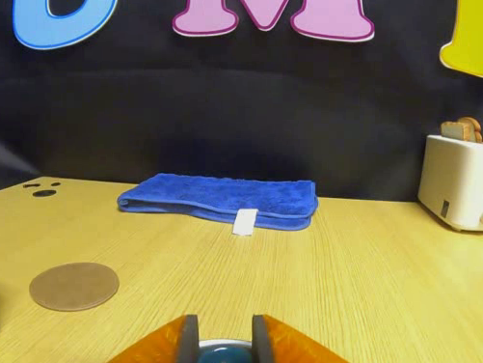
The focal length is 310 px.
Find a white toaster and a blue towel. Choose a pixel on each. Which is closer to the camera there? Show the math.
White toaster: pixel (467, 166), depth ~ 41.6 cm
Blue towel: pixel (209, 198), depth ~ 60.0 cm
Depths: 41.6 < 60.0
Answer: white toaster
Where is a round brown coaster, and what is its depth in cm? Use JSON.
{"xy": [72, 287], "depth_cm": 29.1}
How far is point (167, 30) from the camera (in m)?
0.537
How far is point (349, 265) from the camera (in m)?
0.367
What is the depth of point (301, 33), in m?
0.510
